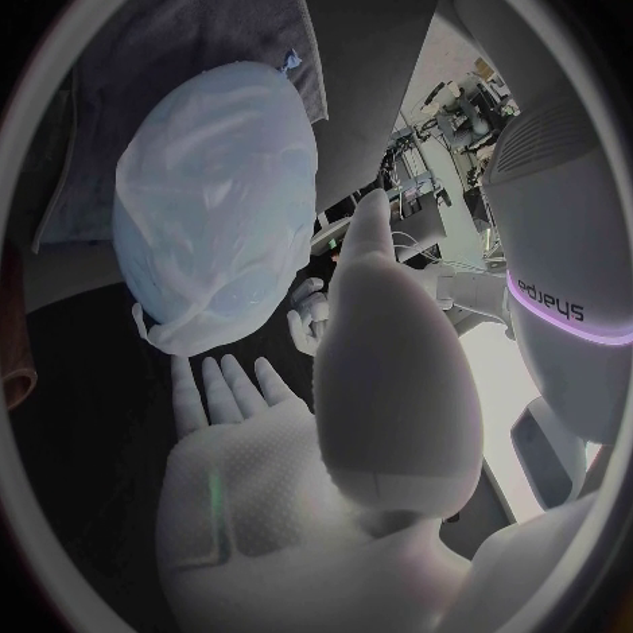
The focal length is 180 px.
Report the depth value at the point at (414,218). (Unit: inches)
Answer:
~42.8 inches
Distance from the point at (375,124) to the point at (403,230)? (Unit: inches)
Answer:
~38.3 inches
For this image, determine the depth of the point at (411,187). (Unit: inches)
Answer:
~40.7 inches
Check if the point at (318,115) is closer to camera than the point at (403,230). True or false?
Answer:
true
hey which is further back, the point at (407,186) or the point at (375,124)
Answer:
the point at (407,186)
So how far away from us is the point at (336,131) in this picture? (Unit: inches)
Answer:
~10.9 inches
